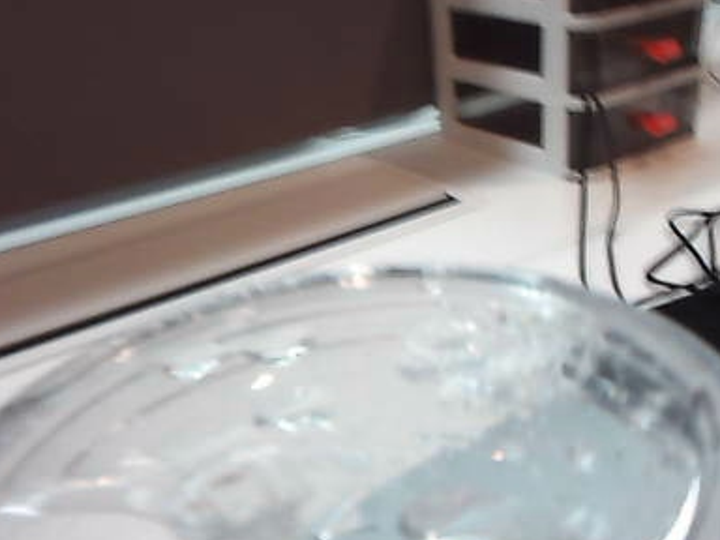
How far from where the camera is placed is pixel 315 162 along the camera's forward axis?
659 mm

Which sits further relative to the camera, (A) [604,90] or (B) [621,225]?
(A) [604,90]

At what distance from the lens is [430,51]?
67.1cm

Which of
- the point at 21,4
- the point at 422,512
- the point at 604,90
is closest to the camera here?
the point at 422,512

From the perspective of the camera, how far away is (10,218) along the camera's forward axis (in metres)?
0.536

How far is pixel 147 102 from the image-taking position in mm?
557

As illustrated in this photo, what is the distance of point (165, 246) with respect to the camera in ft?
1.737

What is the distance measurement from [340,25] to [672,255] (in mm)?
297

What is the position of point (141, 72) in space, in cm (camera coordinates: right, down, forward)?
(-13.3, -12.2, 54.8)

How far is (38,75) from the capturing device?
0.515m

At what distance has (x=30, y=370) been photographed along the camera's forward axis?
411mm

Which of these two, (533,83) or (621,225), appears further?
(533,83)

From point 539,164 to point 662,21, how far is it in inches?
5.12

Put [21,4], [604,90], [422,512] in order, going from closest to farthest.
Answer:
1. [422,512]
2. [21,4]
3. [604,90]

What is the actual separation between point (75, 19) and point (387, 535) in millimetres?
385

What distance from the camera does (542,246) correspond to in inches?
18.95

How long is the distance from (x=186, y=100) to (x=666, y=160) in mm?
335

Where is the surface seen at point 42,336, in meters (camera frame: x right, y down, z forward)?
(-0.156, 0.033, 0.439)

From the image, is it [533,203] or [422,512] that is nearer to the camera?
[422,512]

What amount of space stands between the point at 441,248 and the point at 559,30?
172 millimetres

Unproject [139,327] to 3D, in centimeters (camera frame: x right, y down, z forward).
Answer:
(-10.9, 2.9, 44.0)

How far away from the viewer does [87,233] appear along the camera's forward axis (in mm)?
560

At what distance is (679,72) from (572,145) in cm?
11.2
